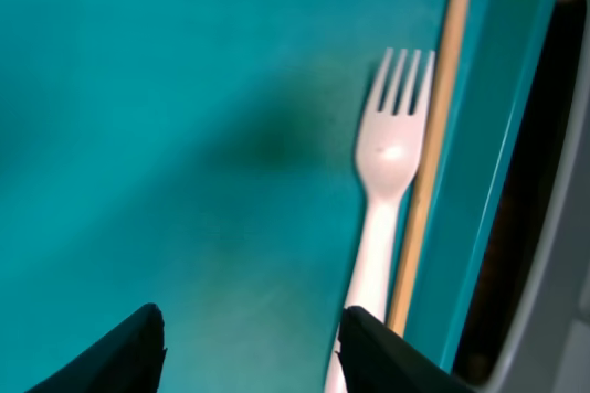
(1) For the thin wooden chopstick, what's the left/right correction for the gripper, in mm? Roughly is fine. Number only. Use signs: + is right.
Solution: 82
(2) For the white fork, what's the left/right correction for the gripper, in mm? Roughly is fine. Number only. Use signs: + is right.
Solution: 58
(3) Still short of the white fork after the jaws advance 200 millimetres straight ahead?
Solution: no
